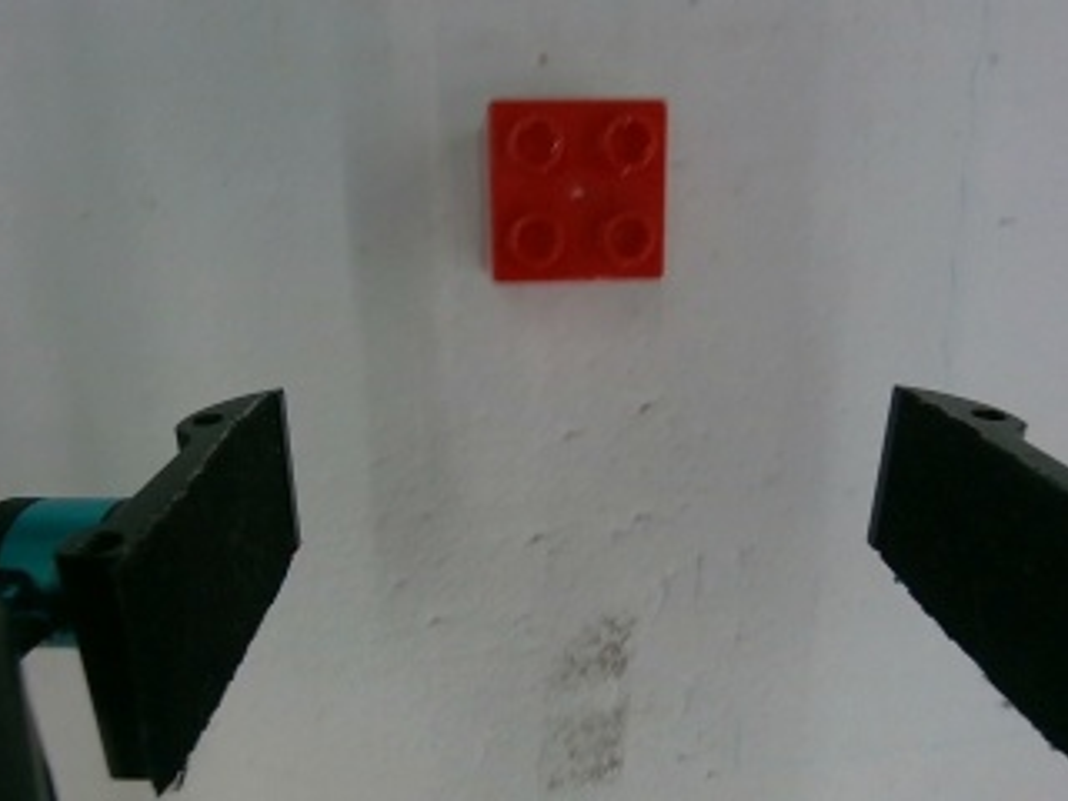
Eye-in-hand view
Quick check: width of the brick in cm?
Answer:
About 3.2 centimeters, judging by the image.
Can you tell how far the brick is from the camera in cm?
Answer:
13.1 centimeters, roughly.
